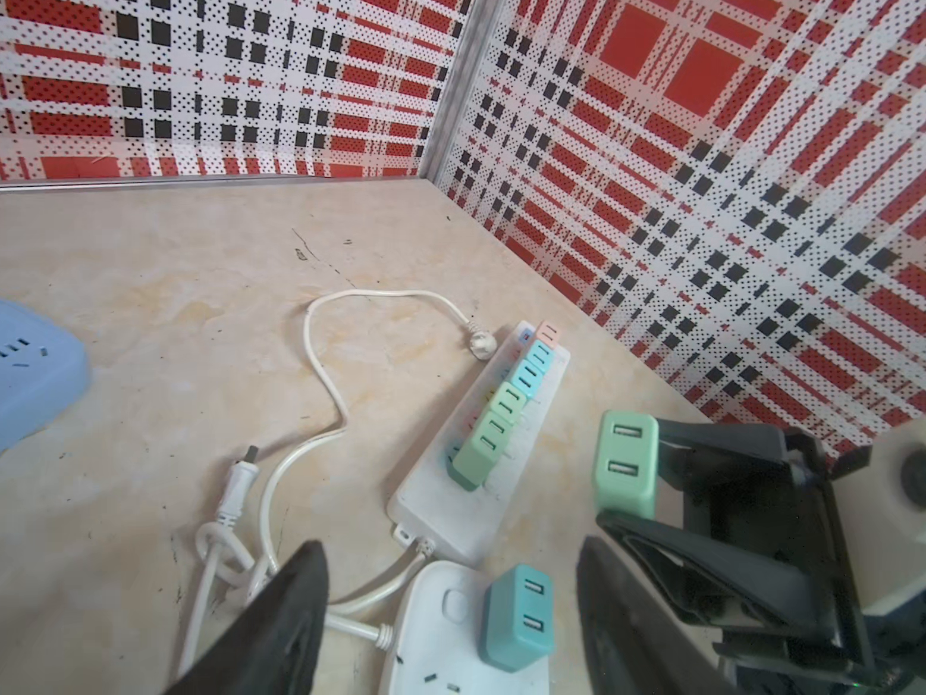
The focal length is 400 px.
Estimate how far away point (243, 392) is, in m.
0.333
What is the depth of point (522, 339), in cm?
49.5
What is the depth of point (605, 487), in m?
0.177
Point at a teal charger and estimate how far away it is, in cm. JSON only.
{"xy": [517, 639], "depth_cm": 21.5}
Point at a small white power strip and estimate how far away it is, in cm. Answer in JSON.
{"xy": [434, 661], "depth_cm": 23.1}
